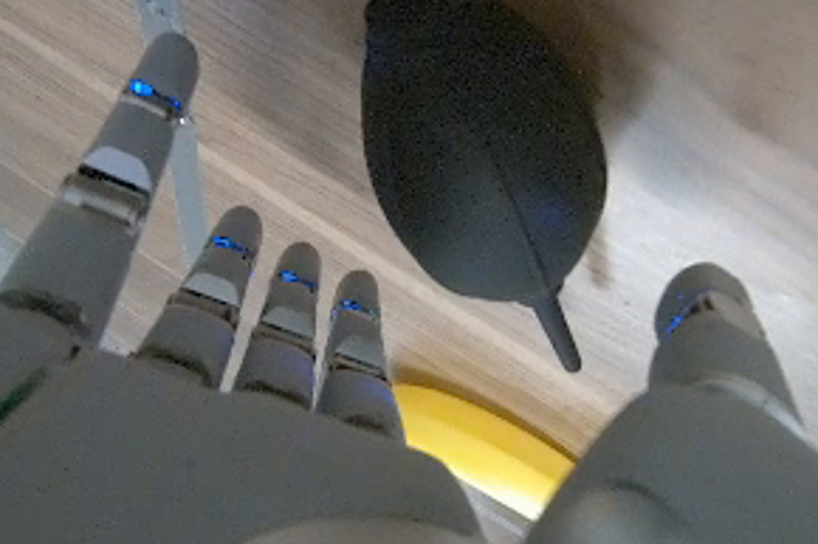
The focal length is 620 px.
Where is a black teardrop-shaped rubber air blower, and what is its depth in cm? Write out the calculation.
Position in the image: (478, 162)
Opposite edges: (368, 164), (605, 164)
Size in the image = 605 - 368 = 237 px
True size ≈ 5.2 cm
Distance = focal length * true size / size in the image = 620 * 5.2 / 237 = 13.6 cm
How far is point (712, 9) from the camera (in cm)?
12.5
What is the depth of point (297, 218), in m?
0.279
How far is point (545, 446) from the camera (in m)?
0.322
